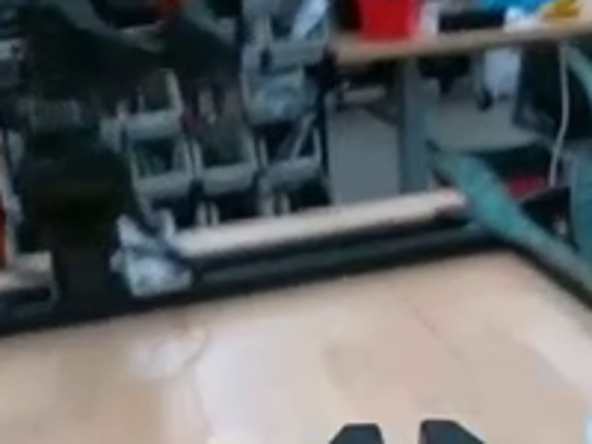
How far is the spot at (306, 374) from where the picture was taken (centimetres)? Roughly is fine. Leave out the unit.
66
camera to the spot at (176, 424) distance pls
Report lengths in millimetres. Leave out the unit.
608
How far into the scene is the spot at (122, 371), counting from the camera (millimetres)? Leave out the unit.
690
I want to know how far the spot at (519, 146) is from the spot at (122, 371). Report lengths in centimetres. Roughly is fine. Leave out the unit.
251
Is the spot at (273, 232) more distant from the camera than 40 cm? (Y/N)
Y
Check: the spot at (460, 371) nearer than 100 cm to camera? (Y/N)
Y
